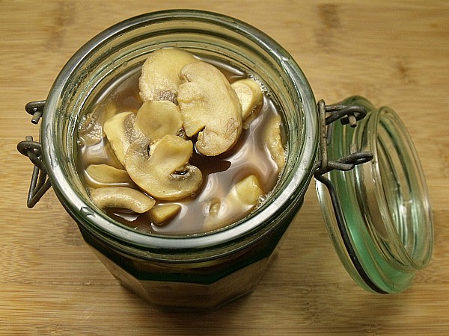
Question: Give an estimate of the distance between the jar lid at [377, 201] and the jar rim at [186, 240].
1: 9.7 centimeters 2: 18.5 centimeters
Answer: 1

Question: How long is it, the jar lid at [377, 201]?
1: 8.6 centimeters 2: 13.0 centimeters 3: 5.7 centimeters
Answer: 1

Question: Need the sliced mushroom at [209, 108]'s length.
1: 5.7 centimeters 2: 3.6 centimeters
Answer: 2

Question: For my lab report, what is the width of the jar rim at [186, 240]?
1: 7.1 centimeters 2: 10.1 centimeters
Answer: 2

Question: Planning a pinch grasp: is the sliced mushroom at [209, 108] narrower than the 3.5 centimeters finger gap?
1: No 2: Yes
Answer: 2

